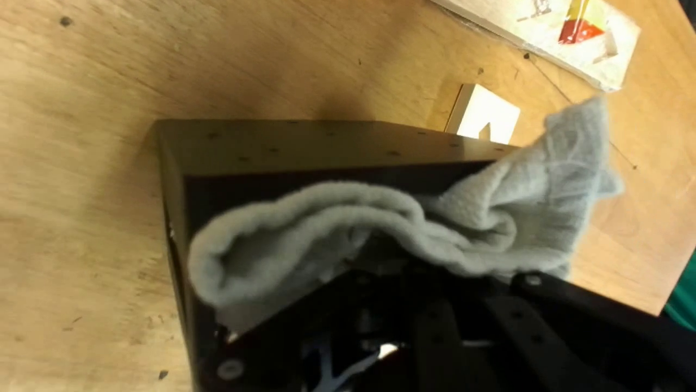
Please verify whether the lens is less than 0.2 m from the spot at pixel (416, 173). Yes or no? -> Yes
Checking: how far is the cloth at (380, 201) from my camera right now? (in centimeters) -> Roughly 10.7 cm from the viewpoint.
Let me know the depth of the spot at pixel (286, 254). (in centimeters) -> The camera is 9.8 cm from the spot at pixel (286, 254).
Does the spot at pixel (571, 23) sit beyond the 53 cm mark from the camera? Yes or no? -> No
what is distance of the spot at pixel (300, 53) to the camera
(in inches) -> Looks like 9.0 in.
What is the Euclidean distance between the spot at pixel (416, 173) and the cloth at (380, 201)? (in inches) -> They're about 0.8 in apart.
